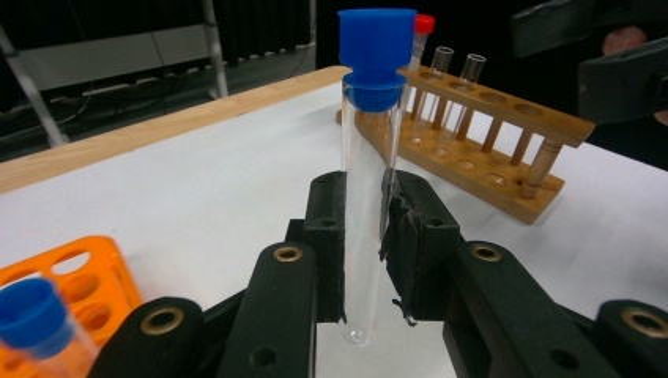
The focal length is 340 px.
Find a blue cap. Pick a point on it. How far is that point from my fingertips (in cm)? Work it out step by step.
Where the fingertips would meet: at (363, 212), depth ≈ 11.4 cm
Blue cap: at (33, 311), depth ≈ 9.0 cm
Ahead = object depth − fingertip depth = 9.0 − 11.4 = -2.4 cm
Right of the fingertips ≈ -8.9 cm
Down from the fingertips ≈ 2.5 cm
Distance = √(ahead² + right² + down²) = √((-2.4)² + (-8.9)² + 2.5²) = 9.6 cm
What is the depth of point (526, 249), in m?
0.270
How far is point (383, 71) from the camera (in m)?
0.067
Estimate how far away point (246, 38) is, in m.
2.208
